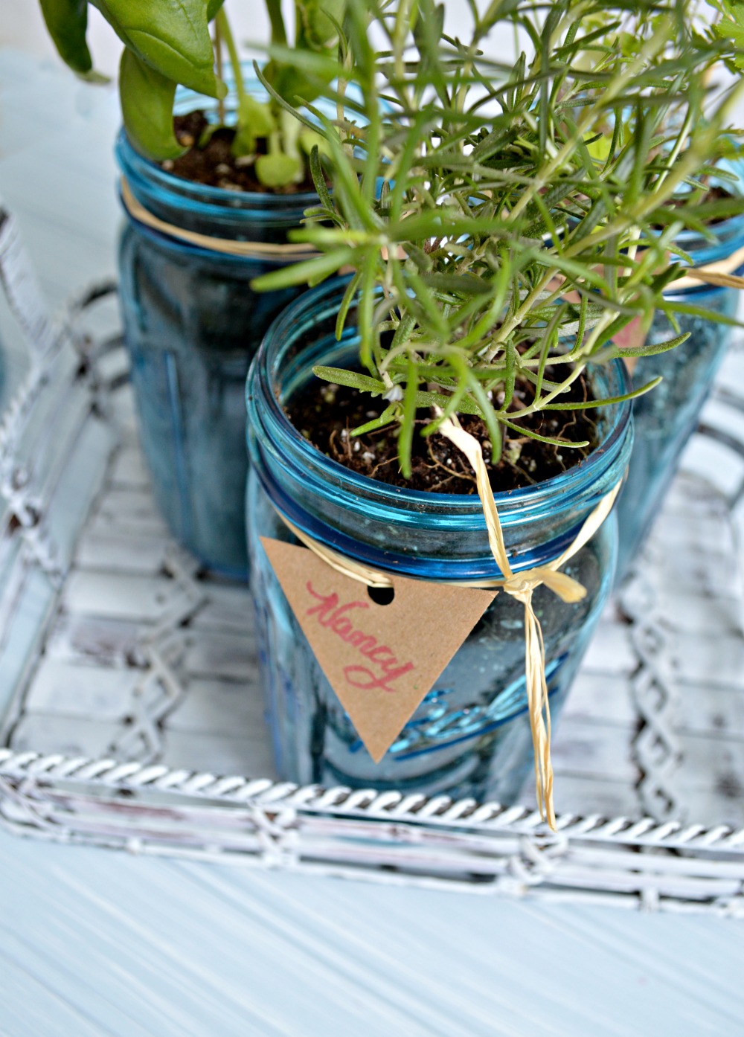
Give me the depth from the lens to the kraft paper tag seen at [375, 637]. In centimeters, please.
About 27.7 cm
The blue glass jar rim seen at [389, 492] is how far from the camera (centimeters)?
About 25.3 cm
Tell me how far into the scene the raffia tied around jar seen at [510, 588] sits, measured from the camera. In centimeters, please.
About 25.9 cm
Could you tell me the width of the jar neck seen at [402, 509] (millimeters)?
About 67 mm
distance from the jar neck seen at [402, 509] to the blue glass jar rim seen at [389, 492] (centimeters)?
About 0.4 cm
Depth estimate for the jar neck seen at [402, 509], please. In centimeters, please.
About 25.4 cm
